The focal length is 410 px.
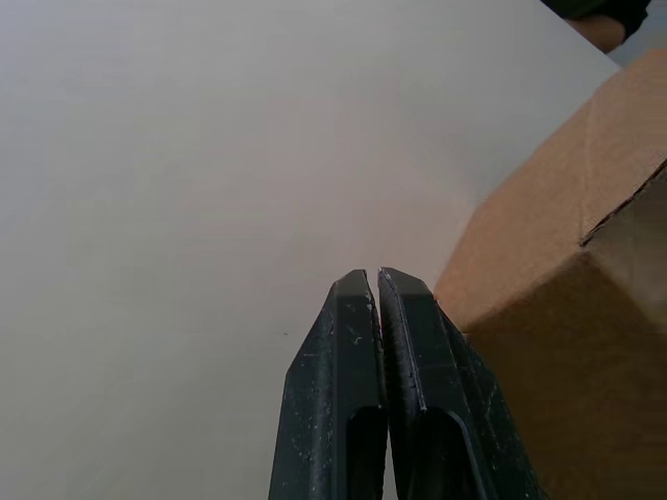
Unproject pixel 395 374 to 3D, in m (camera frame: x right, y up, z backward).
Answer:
(0.010, -0.021, -0.068)

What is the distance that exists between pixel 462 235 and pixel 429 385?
10.3cm

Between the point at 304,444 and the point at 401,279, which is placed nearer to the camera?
the point at 304,444

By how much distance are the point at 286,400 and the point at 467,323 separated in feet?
0.137

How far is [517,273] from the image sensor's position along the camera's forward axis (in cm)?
8.1

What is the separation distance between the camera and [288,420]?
0.060 metres

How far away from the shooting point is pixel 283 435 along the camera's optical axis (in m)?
0.059

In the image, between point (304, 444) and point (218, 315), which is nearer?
point (304, 444)

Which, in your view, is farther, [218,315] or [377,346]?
[218,315]

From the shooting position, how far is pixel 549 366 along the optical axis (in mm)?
77

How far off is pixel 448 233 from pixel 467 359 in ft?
0.303

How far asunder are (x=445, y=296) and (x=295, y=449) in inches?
2.78

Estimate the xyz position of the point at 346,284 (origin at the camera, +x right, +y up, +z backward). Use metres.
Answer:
(0.003, -0.007, -0.081)

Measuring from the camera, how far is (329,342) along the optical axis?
70 mm

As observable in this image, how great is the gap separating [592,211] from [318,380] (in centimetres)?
5.6

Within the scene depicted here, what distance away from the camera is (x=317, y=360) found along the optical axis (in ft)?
0.224

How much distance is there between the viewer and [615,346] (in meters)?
0.069

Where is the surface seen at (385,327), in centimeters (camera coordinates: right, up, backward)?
(1.0, -1.5, -7.8)

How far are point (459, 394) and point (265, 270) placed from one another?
0.065m

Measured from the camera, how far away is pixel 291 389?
6.4cm

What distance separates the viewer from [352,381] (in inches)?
2.43
